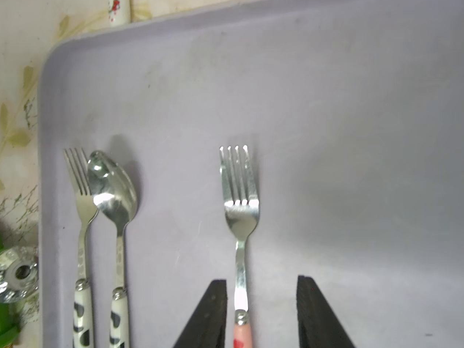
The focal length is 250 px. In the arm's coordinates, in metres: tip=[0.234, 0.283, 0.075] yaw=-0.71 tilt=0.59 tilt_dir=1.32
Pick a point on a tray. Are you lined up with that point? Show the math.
Tray: at (414, 92)
Spot straight below the gripper: (287, 245)
Error right in the image ≈ 0.069 m
Error up in the image ≈ 0.083 m
Image right, in the arm's axes = (cos(yaw), sin(yaw)) = (cos(-0.71), sin(-0.71)) = (0.758, -0.652)
Image up, in the arm's axes = (-sin(yaw), cos(yaw)) = (0.652, 0.758)
Move = error right × image right + error up × image up = 0.069 × (0.758, -0.652) + 0.083 × (0.652, 0.758) = (0.106, 0.018) m
New position = tip + move = (0.234, 0.283) + (0.106, 0.018) = (0.340, 0.301) m
Distance to move = √(0.106² + 0.018²) = 0.108 m
Lined up (within 0.02 m)? 0.108 ≥ 0.02, so no
